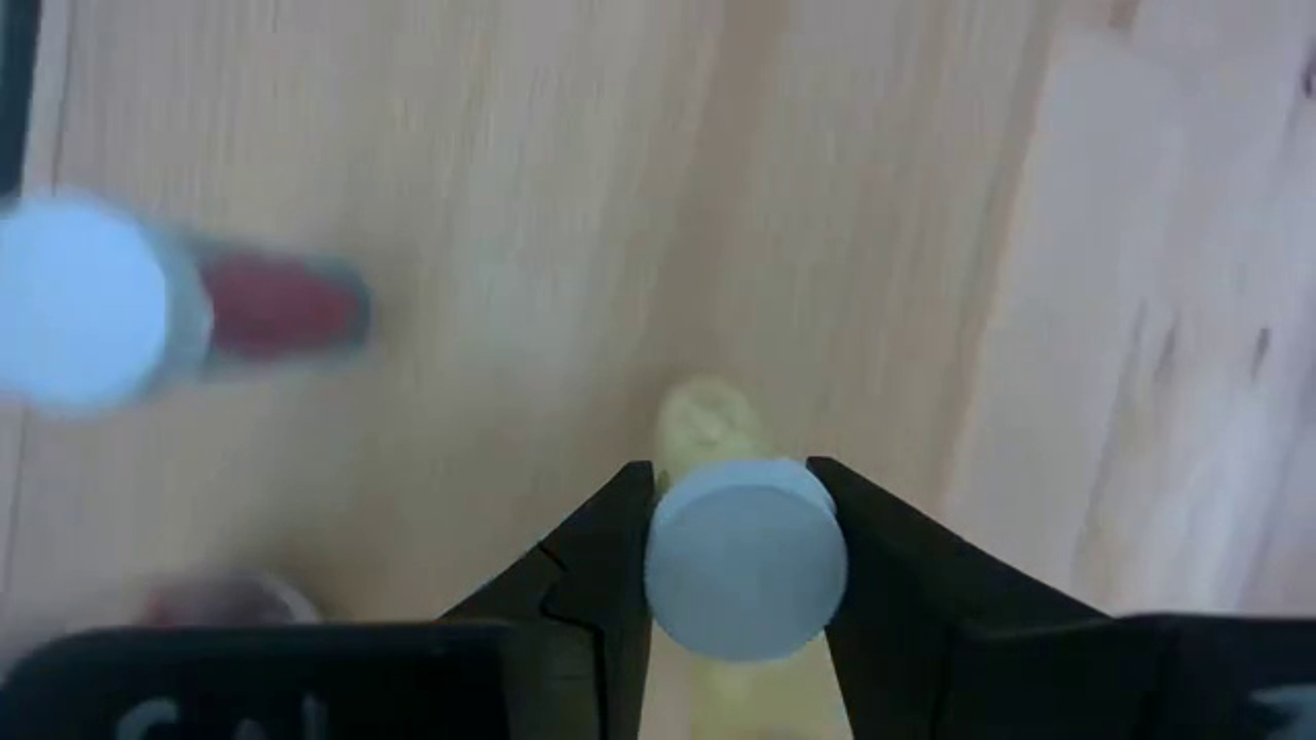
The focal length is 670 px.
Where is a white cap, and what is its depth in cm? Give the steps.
Position in the image: (747, 543)
Edges: (746, 461), (746, 660)
Size in the image = 660 − 461 = 199 px
Real size ≈ 2.5 cm
Depth = focal length × real size ÷ size in the image = 670 × 2.5 ÷ 199 = 8.4 cm
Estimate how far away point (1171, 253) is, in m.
0.185
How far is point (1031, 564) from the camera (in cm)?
19.3
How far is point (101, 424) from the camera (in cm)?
13.9
